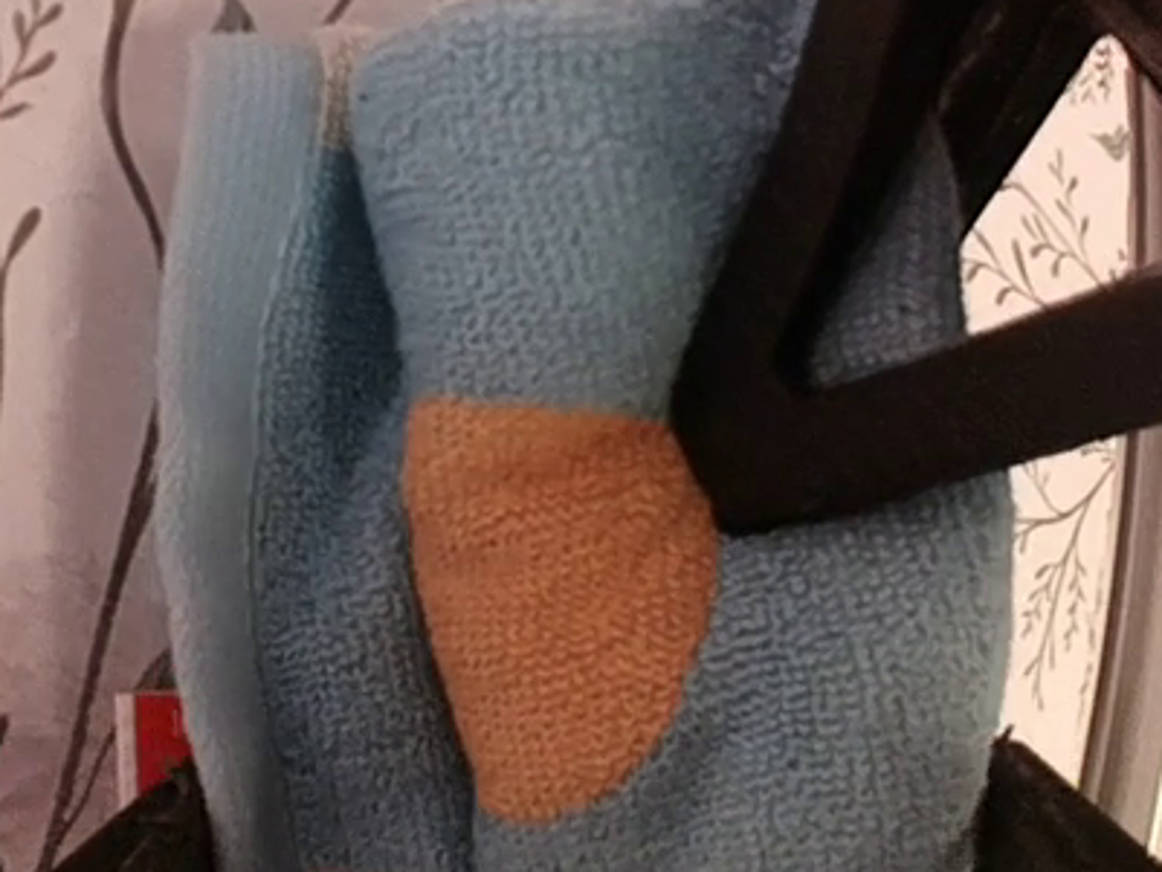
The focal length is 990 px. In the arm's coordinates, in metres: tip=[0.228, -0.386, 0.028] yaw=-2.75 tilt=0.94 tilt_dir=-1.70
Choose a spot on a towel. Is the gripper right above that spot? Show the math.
Towel: pixel (601, 751)
Where the gripper would land: (611, 801)
Offset right in the picture ≈ -0.009 m
Offset up in the picture ≈ 0.008 m
Picture right, in the arm's axes = (cos(yaw), sin(yaw)) = (cos(-2.75), sin(-2.75)) = (-0.924, -0.382)
Picture up, in the arm's axes = (-sin(yaw), cos(yaw)) = (0.382, -0.924)
Move = offset right * picture right + offset up * picture up = -0.009 * (-0.924, -0.382) + 0.008 * (0.382, -0.924) = (0.011, -0.004) m
Target = tip + move = (0.228, -0.386) + (0.011, -0.004) = (0.239, -0.390) m
Distance to move = sqrt(0.011^2 + (-0.004)^2) = 0.012 m
Lined up (within 0.02 m)? 0.012 < 0.02, so yes
